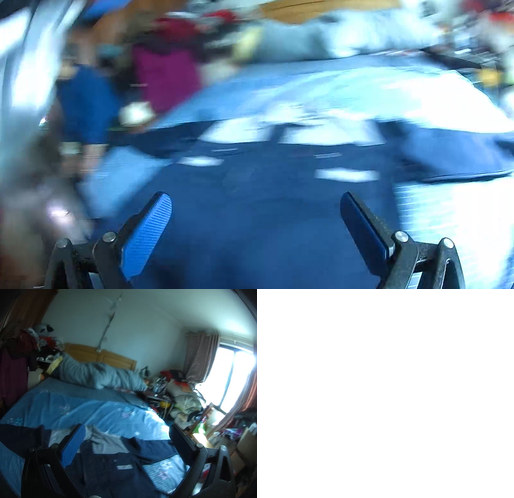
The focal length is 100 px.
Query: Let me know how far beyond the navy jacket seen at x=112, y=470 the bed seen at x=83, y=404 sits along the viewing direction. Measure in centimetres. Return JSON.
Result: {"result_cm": 47.8}
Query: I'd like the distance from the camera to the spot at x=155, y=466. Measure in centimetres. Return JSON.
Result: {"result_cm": 45.2}
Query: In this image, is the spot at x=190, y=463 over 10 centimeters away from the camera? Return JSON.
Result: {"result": false}
